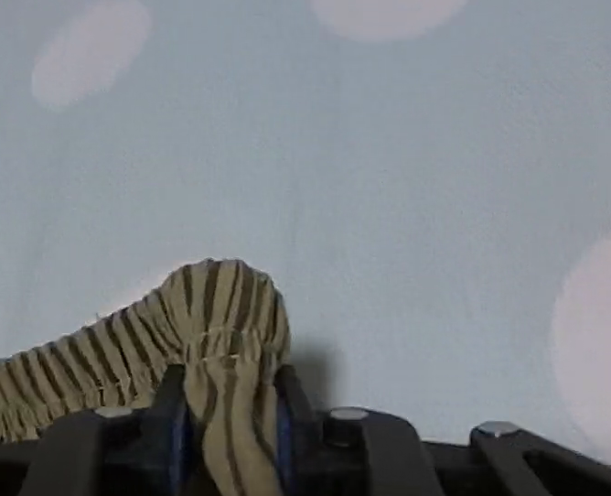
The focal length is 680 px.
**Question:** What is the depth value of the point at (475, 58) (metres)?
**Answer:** around 0.233 metres

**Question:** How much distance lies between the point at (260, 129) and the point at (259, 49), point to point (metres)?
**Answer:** around 0.044 metres

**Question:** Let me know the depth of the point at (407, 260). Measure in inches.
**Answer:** around 7.9 inches

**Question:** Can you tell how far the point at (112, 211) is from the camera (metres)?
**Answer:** around 0.245 metres

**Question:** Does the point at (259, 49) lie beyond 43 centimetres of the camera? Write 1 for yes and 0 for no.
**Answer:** 0

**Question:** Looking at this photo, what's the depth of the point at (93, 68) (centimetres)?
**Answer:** around 29.5 centimetres

